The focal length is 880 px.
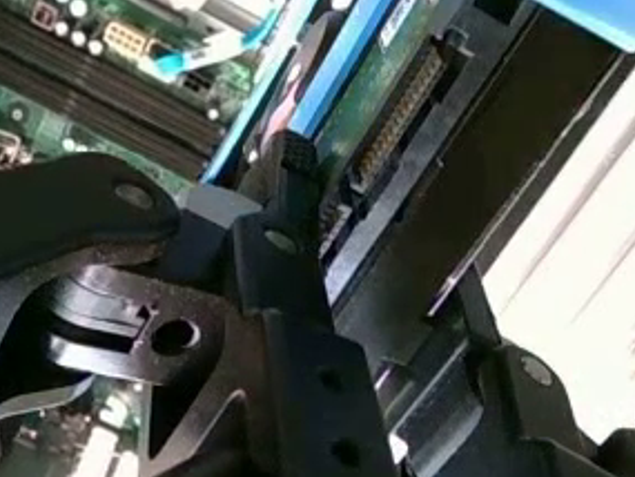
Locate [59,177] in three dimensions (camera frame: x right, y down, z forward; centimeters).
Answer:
(-3.1, -0.7, 10.6)

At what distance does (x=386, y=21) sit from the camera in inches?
6.40

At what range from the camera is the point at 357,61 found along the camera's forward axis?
16.6cm

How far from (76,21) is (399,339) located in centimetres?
34.3

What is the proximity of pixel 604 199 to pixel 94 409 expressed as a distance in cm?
32.3

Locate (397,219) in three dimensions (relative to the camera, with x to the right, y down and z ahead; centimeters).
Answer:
(1.3, -0.3, 14.0)

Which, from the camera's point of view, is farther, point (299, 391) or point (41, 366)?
point (41, 366)

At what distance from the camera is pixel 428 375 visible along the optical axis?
0.14 metres

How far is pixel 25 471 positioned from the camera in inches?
18.22

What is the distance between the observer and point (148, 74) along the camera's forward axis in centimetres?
44.6

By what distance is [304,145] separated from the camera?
15.9 cm

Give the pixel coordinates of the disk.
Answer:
[399, 70]

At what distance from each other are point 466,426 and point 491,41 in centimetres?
5.6

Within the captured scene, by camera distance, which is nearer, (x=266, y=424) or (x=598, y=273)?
(x=266, y=424)

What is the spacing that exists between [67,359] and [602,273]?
442mm

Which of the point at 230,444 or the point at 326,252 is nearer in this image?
the point at 230,444

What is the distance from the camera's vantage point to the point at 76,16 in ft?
1.41

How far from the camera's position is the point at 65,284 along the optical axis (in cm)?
10.4
